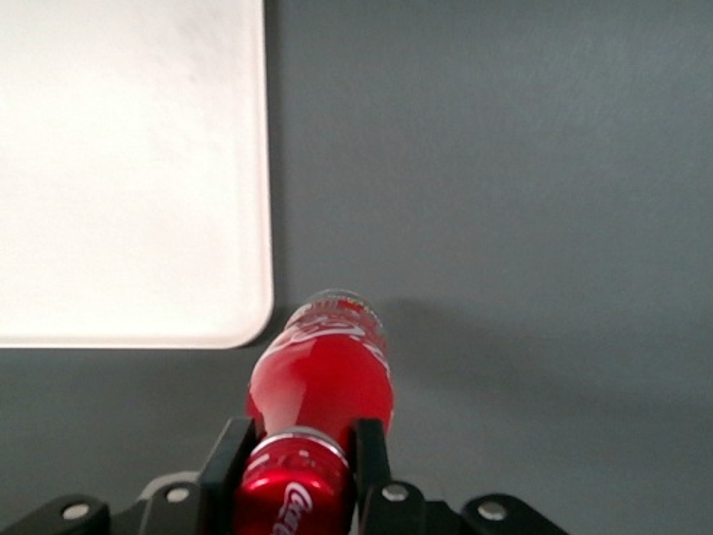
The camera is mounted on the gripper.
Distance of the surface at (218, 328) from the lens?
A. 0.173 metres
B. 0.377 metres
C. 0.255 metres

B.

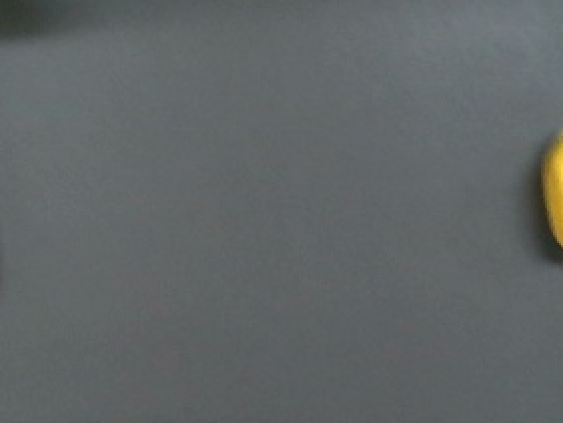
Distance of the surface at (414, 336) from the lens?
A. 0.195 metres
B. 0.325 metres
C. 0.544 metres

C.

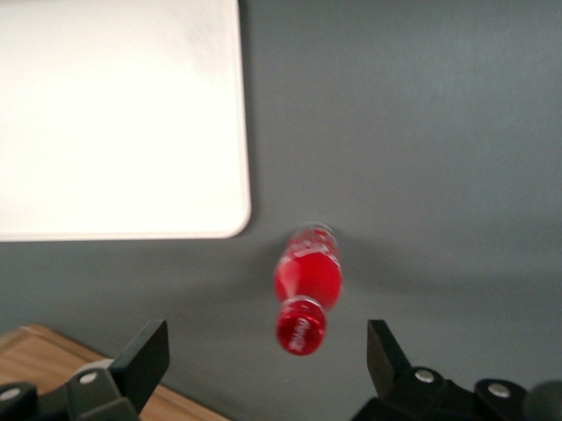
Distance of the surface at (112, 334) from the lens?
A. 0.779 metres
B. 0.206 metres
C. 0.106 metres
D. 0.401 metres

D.

